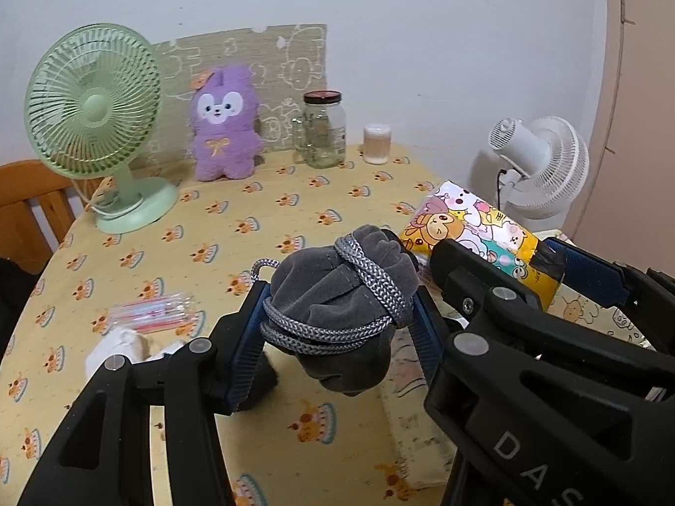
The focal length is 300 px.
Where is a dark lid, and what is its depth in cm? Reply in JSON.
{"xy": [323, 98], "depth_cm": 52.1}
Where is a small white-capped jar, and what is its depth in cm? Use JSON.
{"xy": [377, 144], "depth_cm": 58.6}
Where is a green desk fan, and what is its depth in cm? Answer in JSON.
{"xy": [95, 122], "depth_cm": 28.4}
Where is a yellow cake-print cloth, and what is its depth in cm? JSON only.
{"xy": [236, 220], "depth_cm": 43.7}
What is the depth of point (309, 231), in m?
0.41
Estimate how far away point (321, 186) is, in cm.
52.5
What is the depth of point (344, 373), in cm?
8.8
